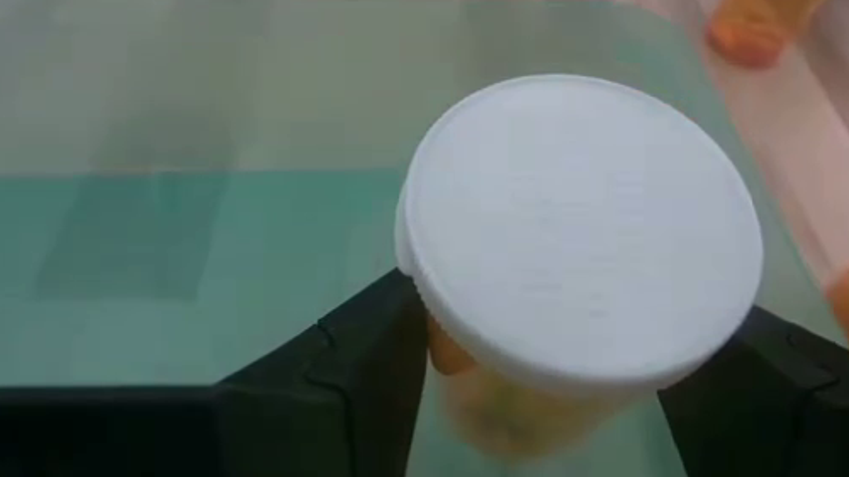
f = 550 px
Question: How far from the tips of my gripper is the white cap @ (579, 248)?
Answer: I estimate 38 mm.

